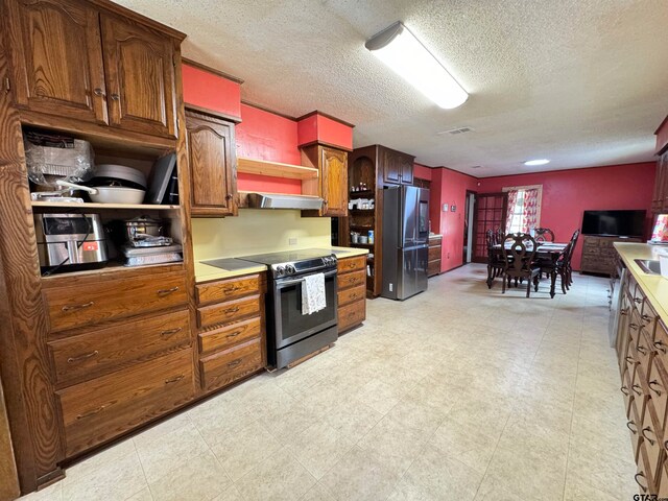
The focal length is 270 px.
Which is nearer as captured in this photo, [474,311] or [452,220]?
[474,311]

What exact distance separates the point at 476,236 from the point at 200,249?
7.61 metres

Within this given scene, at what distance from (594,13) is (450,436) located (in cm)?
259

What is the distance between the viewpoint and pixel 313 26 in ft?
5.45

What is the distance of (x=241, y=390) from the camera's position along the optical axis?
2156 mm

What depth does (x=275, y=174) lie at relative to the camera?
9.71ft

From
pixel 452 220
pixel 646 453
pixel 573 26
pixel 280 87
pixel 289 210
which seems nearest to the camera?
pixel 646 453

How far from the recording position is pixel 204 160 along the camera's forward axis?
84.7 inches

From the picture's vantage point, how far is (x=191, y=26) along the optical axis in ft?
5.45

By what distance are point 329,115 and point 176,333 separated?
261cm

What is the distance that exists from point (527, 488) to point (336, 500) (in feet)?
3.09

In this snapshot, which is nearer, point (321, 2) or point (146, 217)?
point (321, 2)

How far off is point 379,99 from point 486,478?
296cm

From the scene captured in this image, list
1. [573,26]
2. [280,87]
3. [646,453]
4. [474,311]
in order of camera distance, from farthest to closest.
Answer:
[474,311] > [280,87] > [573,26] > [646,453]

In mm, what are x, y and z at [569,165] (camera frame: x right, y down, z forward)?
(5162, -1866, 5996)

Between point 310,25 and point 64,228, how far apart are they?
180 cm

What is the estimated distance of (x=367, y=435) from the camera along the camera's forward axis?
1695 millimetres

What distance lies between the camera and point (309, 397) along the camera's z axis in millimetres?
2064

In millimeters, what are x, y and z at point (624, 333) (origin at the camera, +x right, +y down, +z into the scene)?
(2386, 681, 2244)

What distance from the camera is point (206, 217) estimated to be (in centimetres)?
246

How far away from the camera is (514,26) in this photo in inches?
65.1

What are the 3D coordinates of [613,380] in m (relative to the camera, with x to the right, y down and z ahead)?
(2.27, 1.06, 2.22)

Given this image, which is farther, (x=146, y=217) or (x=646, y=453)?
(x=146, y=217)
